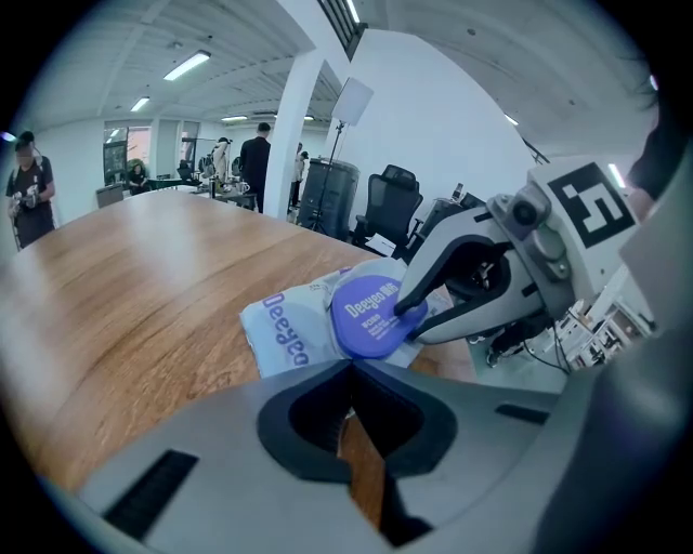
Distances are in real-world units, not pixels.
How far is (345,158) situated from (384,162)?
1.940ft

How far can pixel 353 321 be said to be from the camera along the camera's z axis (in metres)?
0.121

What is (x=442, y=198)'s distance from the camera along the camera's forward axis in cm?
179.7

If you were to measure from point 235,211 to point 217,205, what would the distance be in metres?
0.079

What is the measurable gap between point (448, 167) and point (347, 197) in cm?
160.0

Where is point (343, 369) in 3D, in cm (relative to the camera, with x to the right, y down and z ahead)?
(-0.3, 5.0, 8.1)

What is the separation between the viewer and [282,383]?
76mm

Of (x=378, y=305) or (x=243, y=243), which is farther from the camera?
(x=243, y=243)

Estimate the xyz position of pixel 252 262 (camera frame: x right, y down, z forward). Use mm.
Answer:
(-129, -19, 201)

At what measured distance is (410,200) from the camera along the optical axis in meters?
1.546

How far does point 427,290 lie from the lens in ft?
0.383

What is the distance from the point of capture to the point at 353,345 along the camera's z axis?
0.106m

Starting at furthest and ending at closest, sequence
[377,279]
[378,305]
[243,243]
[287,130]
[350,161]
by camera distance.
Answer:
[350,161] → [287,130] → [243,243] → [377,279] → [378,305]

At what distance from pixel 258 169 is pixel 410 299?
2.620 m

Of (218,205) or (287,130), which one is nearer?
(218,205)

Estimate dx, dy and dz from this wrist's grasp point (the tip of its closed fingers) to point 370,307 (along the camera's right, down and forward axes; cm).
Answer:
(1.1, -2.7, 2.6)

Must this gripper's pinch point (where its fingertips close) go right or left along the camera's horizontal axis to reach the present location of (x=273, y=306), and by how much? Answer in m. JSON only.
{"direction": "left", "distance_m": 0.066}

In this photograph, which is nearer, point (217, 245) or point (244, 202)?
point (217, 245)

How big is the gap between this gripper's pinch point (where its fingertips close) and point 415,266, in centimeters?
7.3

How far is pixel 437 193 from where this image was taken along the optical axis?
211.1 cm

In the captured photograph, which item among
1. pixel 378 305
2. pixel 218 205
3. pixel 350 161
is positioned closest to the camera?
pixel 378 305

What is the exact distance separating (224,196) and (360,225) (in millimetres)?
1323

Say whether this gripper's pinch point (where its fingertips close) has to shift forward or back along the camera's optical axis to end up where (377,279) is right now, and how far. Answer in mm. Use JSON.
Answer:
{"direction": "forward", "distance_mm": 62}

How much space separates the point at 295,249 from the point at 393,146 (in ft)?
8.540

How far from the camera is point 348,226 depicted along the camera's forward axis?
92.37 inches

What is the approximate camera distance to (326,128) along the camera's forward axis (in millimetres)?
3537

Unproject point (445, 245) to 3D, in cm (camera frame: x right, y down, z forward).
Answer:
(6.9, -2.3, 10.7)
